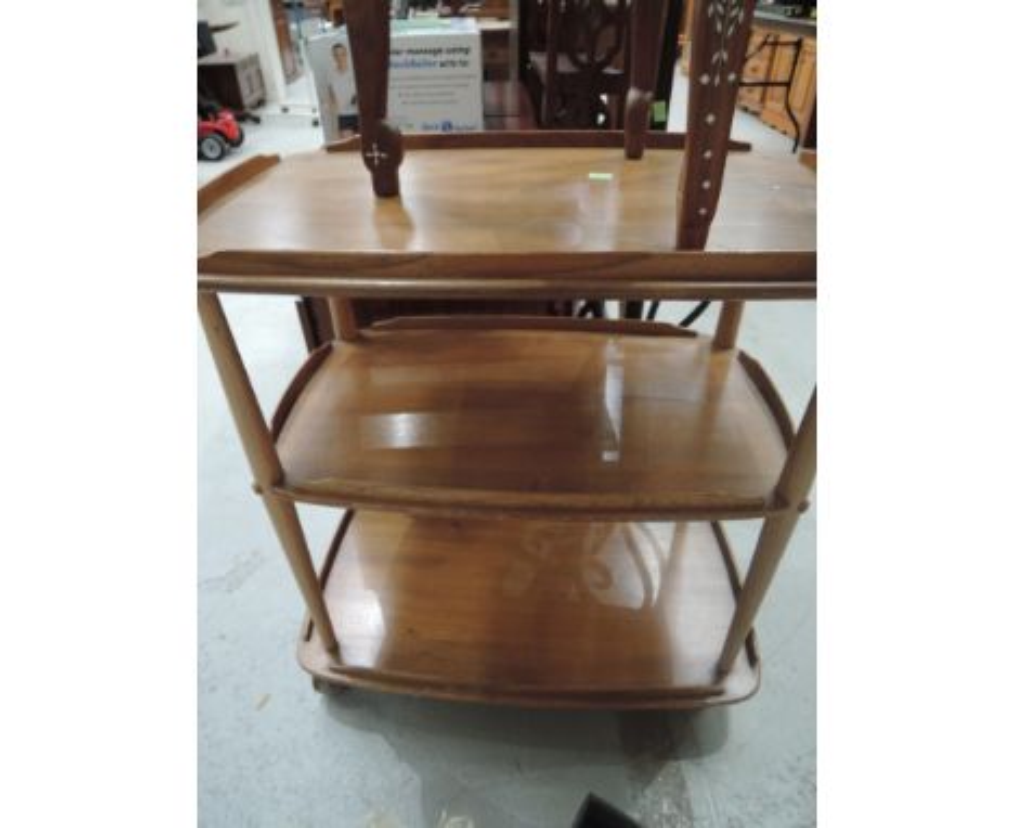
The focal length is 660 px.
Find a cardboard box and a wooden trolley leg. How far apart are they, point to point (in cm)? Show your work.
Cardboard box: pixel (410, 81), depth ≈ 164.9 cm
Wooden trolley leg: pixel (263, 458), depth ≈ 88.1 cm
Difference across the image ≈ 89.6 cm
Depth difference = 164.9 - 88.1 = 76.8 cm
Total distance = √(difference across the image² + depth difference²) = √(89.6² + 76.8²) = 118.0 cm
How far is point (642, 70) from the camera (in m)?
0.938
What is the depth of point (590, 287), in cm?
66.8
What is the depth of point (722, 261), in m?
0.662
